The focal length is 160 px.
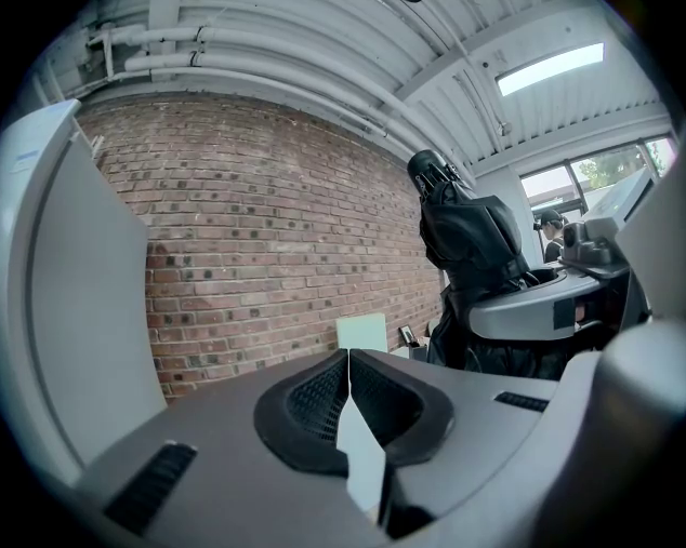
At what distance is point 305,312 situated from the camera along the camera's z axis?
0.76 meters

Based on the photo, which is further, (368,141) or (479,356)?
(368,141)

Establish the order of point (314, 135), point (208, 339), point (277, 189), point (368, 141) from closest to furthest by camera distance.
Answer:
point (208, 339), point (277, 189), point (314, 135), point (368, 141)

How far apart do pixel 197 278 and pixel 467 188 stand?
79.4 cm

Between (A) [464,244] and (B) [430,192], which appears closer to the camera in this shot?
(A) [464,244]

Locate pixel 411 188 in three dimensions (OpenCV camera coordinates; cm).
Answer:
(69.4, -86.7, 147.2)

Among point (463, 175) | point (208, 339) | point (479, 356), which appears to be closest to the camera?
point (479, 356)

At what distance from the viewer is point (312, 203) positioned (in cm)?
83.4

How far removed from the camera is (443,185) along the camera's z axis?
0.11 metres

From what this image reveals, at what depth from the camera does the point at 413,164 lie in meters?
0.13

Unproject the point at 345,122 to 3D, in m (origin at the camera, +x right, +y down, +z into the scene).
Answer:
(0.019, -1.223, 1.036)

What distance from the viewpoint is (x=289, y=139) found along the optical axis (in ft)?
2.58

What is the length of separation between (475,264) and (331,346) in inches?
32.34

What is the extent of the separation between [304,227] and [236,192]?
0.36 metres

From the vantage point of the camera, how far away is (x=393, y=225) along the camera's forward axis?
120.6cm

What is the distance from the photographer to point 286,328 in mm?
697

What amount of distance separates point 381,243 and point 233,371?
1.10m

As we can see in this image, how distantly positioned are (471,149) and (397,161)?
1.39 metres

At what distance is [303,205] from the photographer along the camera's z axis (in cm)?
80.5

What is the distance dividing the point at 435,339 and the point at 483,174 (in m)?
3.09

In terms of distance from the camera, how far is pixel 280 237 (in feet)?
2.38

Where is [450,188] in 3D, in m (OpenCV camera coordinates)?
(0.086, -0.068, 0.108)

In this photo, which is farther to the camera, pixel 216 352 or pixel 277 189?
pixel 277 189
